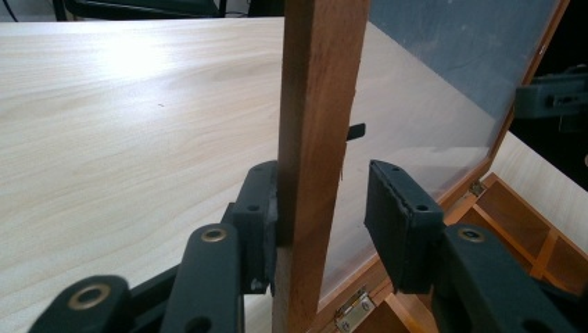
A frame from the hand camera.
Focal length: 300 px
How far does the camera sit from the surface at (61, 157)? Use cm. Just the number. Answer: 20.0
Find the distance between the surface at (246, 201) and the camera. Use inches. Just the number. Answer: 3.1
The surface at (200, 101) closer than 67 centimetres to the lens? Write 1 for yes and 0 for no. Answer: 1
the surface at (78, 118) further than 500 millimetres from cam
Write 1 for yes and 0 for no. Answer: 0
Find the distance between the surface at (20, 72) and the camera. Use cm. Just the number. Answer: 23.1
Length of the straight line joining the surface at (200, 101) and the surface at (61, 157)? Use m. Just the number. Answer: 0.118
